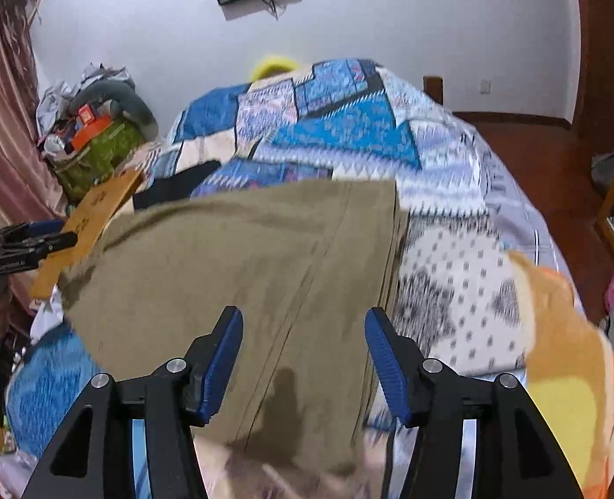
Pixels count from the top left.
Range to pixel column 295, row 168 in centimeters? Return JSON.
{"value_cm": 38}
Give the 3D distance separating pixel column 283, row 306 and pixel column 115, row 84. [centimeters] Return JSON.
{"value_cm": 180}
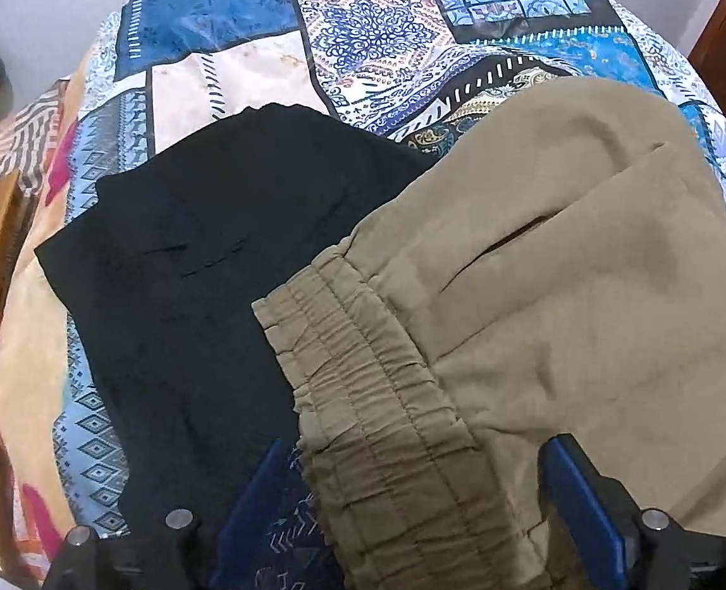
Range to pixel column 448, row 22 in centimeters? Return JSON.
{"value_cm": 37}
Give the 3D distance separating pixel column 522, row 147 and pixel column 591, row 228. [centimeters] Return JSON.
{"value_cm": 6}
